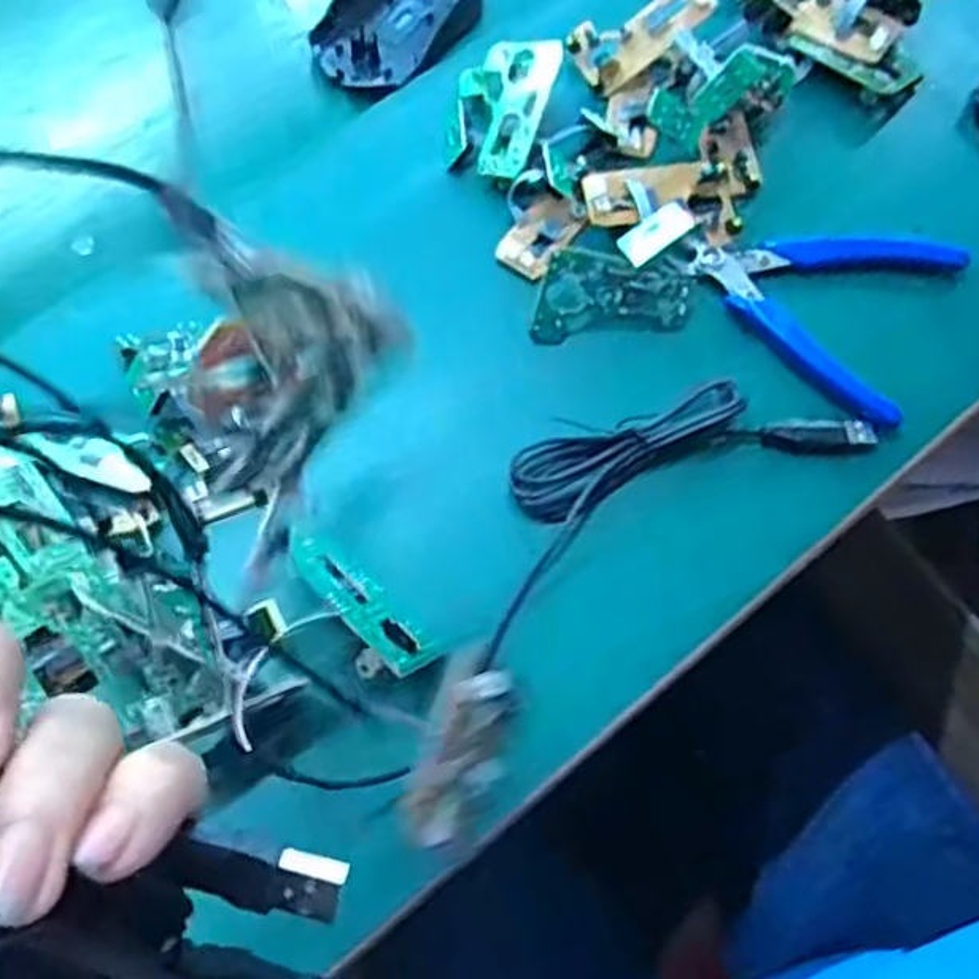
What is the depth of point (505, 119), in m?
0.47
